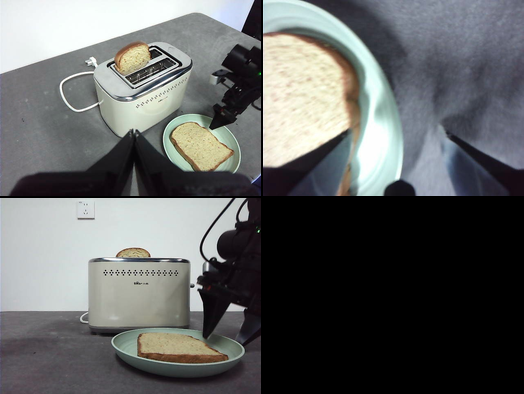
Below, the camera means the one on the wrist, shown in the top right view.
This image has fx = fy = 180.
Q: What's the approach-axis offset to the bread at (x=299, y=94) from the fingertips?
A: 1.0 inches.
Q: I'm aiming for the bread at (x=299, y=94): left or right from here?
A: Left.
